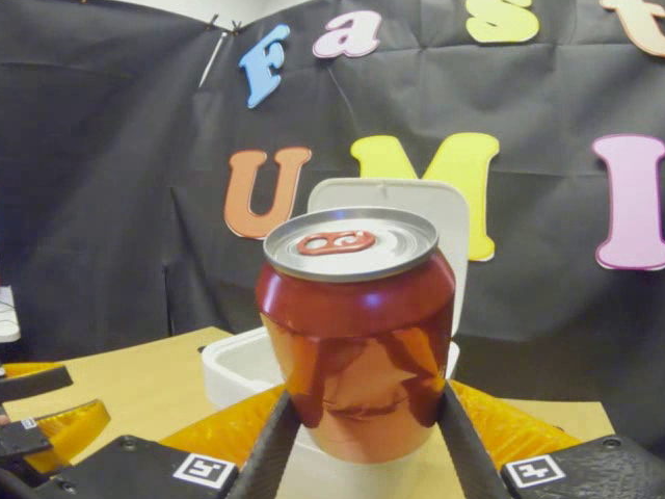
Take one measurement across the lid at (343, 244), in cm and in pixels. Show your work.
True span ≈ 5.1 cm
Endpoints: (265, 253), (438, 234)
Span in the image = √((438 − 265)² + (253 − 234)²) = 174 px
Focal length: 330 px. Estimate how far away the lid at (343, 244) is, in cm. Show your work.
Distance from the camera = focal length × true span ÷ span in the image = 330 × 5.1 ÷ 174 = 9.7 cm
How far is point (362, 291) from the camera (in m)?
0.083
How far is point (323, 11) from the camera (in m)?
0.890
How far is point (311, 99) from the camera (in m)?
0.875
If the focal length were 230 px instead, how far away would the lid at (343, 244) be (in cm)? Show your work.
Distance from the camera = focal length × true span ÷ span in the image = 230 × 5.1 ÷ 174 = 6.7 cm
